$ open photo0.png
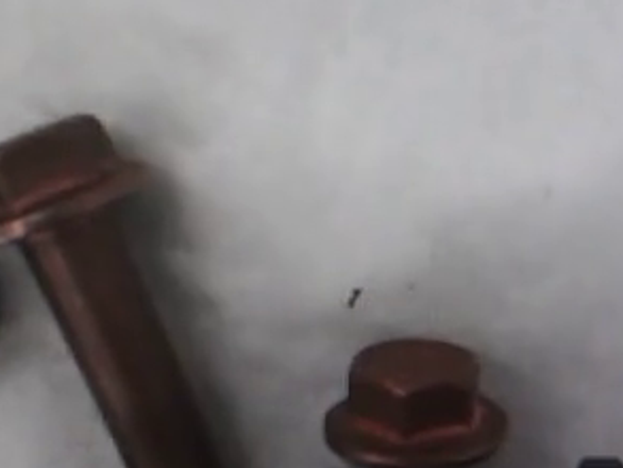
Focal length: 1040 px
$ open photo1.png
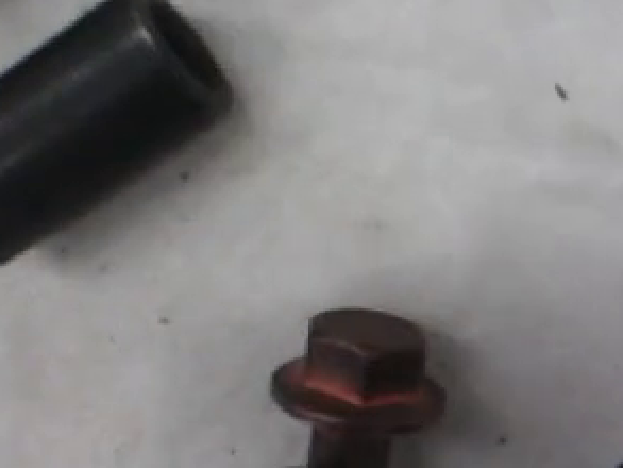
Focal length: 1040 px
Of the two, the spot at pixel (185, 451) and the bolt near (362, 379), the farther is the spot at pixel (185, 451).
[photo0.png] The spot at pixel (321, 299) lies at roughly 12.1 cm from the camera.
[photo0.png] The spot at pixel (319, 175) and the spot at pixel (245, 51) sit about 1.6 cm from each other.
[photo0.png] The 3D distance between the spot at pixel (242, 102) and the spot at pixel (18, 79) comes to 2.4 cm.
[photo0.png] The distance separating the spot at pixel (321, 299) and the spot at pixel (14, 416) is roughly 3.7 cm.
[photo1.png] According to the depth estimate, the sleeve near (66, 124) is 11.4 cm from the camera.
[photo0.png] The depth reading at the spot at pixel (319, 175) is 11.9 cm.
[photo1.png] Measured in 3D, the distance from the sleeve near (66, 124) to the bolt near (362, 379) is 4.1 cm.
